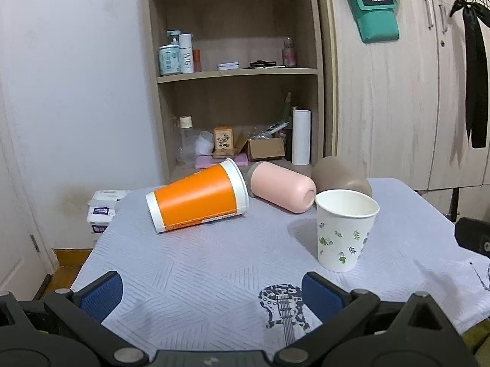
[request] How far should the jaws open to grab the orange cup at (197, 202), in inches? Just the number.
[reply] 2.9
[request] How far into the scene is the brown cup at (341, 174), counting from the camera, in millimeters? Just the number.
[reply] 389
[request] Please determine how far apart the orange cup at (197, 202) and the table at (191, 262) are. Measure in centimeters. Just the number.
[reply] 9.0
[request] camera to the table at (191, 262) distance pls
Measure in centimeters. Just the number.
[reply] 34.8
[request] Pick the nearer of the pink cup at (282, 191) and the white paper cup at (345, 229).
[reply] white paper cup
